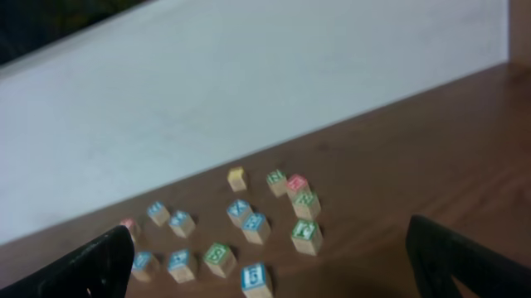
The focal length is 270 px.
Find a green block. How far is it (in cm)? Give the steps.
Position in the image: (304, 228)
Edge pixels: (294, 227), (315, 231)
Size in pixels = sqrt((315 - 294)^2 + (231 - 227)^2) = 21 px
Physical size ≈ 2.9 cm
Depth = focal length * physical size / size in pixels = 270 * 2.9 / 21 = 37.3 cm
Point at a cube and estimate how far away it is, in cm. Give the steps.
Position in the image: (255, 272)
Edge pixels: (242, 282), (270, 279)
Size in pixels = sqrt((270 - 242)^2 + (282 - 279)^2) = 28 px
Physical size ≈ 3.4 cm
Depth = focal length * physical size / size in pixels = 270 * 3.4 / 28 = 32.8 cm
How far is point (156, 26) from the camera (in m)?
0.516
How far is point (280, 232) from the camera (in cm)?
41.6
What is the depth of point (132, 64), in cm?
54.5
